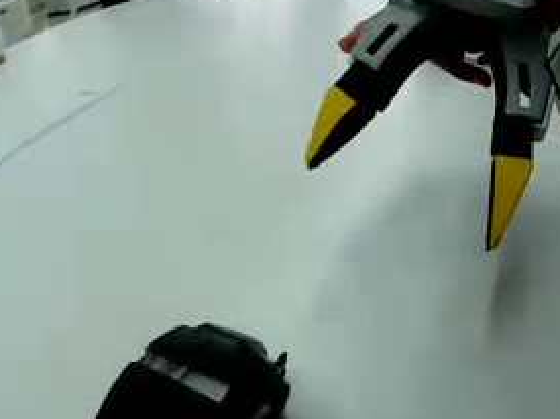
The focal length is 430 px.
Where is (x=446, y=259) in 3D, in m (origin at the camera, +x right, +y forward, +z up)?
(0.121, 0.292, -0.033)

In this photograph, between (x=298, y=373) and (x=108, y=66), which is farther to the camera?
(x=108, y=66)

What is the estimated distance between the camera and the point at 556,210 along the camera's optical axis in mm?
346

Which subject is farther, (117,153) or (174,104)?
(174,104)

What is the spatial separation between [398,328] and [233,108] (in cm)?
32.9

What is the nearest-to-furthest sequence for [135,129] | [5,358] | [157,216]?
[5,358] → [157,216] → [135,129]

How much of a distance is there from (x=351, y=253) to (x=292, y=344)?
3.42 inches

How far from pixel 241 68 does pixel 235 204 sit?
1.114 feet

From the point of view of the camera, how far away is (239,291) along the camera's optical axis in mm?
267

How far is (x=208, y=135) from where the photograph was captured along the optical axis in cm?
43.4

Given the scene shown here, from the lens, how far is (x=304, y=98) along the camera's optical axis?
1.687ft

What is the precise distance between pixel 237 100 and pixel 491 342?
1.272 ft

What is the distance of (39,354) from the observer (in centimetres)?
22.1

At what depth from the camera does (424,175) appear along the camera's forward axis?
0.38m

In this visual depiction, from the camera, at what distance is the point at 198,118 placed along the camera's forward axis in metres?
0.47

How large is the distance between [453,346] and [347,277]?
0.271 ft

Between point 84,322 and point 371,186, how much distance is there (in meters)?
0.25

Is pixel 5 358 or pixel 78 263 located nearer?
pixel 5 358

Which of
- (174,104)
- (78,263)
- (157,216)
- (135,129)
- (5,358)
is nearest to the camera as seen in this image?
(5,358)

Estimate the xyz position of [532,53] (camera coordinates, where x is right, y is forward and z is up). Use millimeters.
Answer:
(143, 202, 92)

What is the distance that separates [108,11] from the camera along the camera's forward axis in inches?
44.92

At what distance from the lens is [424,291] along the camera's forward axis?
268mm

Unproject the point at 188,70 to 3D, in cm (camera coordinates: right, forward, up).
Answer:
(-13.1, 60.8, 21.0)
